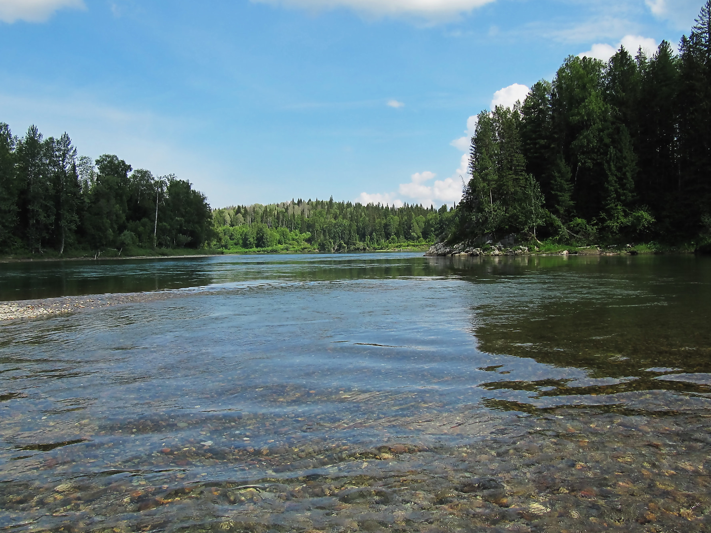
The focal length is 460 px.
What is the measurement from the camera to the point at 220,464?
586 centimetres

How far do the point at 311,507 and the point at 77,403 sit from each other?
19.4 ft

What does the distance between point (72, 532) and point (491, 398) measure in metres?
6.38

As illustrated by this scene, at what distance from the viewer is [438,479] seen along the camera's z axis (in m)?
5.29

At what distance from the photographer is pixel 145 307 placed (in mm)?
22638

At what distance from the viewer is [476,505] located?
472 cm

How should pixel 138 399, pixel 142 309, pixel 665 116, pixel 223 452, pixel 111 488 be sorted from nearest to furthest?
pixel 111 488 → pixel 223 452 → pixel 138 399 → pixel 142 309 → pixel 665 116

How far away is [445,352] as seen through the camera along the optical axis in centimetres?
1200

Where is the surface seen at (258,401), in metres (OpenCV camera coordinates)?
(-1.77, 2.48, 8.35)

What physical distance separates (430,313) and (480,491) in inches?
545

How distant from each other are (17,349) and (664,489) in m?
15.6

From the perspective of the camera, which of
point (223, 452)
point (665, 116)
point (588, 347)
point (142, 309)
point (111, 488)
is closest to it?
point (111, 488)

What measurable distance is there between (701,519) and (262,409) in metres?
6.05

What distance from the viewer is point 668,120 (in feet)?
249

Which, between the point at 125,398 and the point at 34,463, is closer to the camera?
the point at 34,463

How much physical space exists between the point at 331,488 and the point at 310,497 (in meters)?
0.29

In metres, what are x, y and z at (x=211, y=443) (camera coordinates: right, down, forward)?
(-2.06, 2.54, 6.52)

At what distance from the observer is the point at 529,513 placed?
179 inches

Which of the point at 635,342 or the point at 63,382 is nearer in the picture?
the point at 63,382

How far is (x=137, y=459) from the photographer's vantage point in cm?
602

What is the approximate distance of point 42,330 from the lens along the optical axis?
53.7 feet

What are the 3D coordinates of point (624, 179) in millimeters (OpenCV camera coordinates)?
(43767, -14141, 75487)

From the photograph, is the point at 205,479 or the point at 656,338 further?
the point at 656,338
